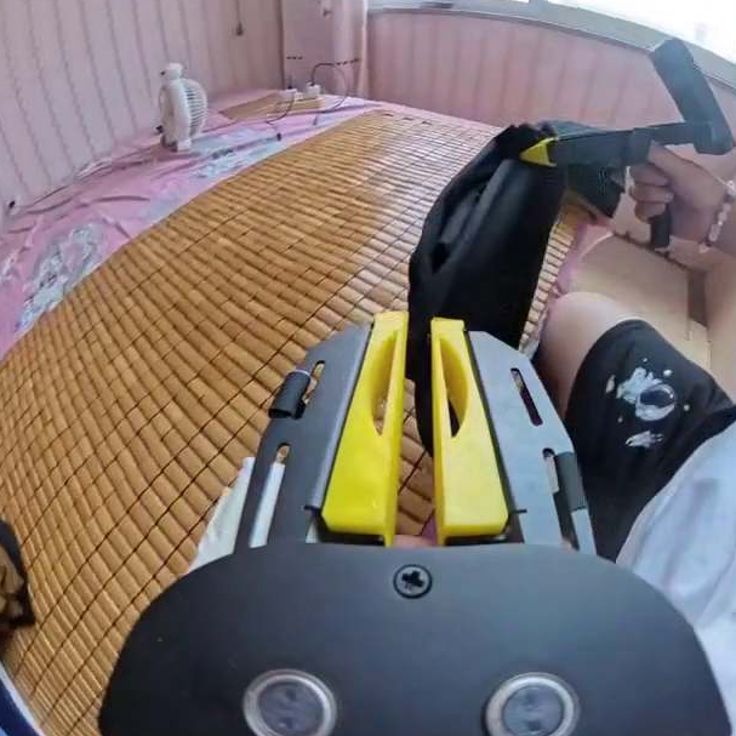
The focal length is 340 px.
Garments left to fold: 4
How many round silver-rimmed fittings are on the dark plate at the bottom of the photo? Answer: Two
Along the viewing direction, how far away is the point at (x=363, y=495) (inches)? A rough figure will do. Answer: 3 in
In this picture, how far from the camera is the point at (x=256, y=418) (inches)? A rough figure will do. Answer: 16 in
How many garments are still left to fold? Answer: There are 4 garments left to fold.
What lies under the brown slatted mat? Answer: A pink sheet
Does the mat located at (x=203, y=351) or the point at (x=668, y=329) sit farther from the camera? Answer: the point at (x=668, y=329)
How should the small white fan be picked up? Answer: By its base, minding the blades
